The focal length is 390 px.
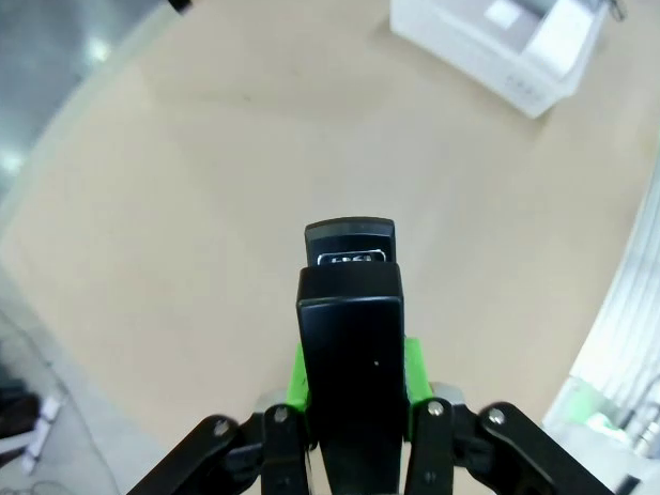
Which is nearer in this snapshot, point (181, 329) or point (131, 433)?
point (181, 329)

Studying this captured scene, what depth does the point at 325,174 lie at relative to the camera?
36.0 cm

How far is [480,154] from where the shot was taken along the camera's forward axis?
367mm

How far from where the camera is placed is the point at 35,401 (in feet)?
3.448

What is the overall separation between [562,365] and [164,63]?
1.769 feet

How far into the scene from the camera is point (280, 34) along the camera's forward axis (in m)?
0.394

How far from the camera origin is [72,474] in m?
1.004

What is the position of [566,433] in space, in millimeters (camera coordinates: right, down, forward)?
(314, 246, 405)

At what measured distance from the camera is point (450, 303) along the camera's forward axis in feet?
1.103

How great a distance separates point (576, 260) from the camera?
345 mm

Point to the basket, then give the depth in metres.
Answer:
(490, 43), 0.315 metres

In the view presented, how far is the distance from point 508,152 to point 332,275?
33.0 centimetres

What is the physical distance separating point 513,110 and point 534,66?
6.8cm

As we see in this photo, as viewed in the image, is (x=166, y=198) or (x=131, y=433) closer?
(x=166, y=198)

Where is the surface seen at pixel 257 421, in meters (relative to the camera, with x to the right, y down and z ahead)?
(-0.022, 0.053, 0.109)

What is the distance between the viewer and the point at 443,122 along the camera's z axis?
374mm

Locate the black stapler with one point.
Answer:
[350, 342]

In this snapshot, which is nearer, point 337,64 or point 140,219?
point 140,219

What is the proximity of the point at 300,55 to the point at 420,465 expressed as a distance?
0.407 m
